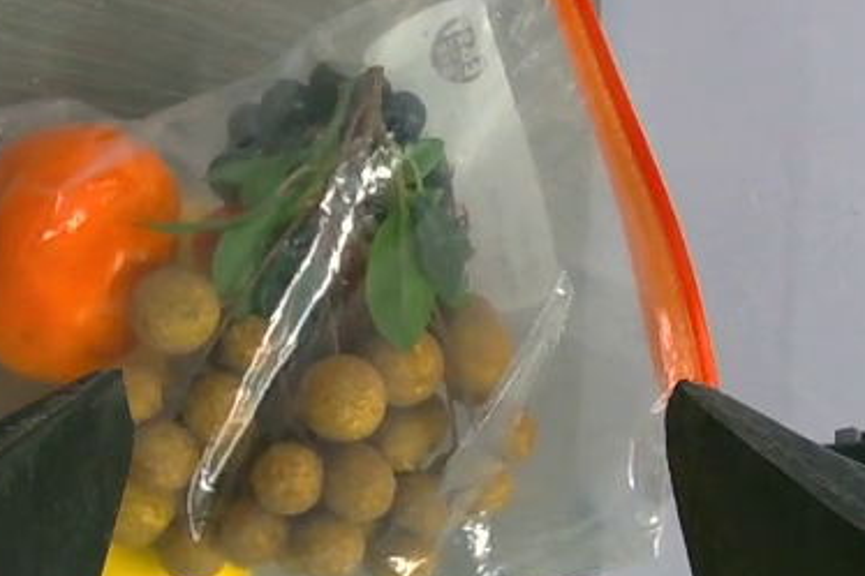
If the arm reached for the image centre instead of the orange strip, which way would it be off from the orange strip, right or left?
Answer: Left.
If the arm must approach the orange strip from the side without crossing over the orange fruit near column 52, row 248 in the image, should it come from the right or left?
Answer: Right.
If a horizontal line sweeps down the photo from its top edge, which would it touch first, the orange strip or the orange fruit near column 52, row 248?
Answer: The orange fruit.
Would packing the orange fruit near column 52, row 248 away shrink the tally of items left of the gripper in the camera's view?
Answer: Yes.
